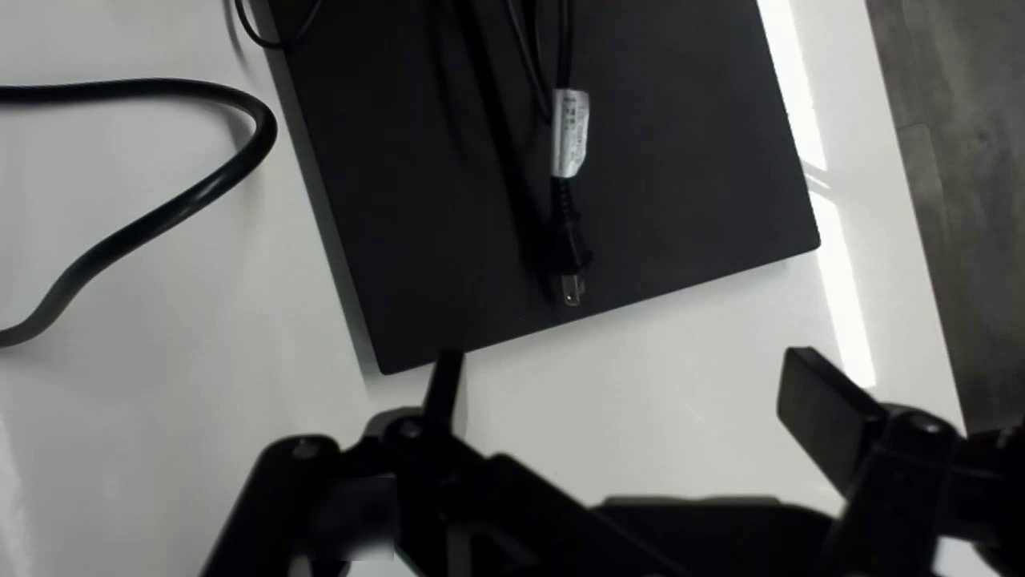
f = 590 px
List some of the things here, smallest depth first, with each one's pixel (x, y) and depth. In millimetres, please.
- thick black cable: [134, 236]; 206 mm
- thick black cable: [566, 30]; 232 mm
- black power plug cord: [568, 254]; 262 mm
- thick black cable: [542, 99]; 277 mm
- black flat rectangular panel: [691, 174]; 287 mm

